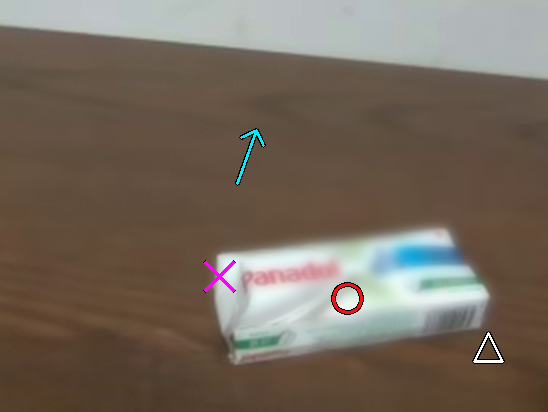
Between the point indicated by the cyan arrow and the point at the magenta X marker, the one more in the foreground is the point at the magenta X marker.
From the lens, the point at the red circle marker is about 321mm away.
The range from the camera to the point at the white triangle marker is 341mm.
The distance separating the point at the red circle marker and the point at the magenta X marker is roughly 60mm.
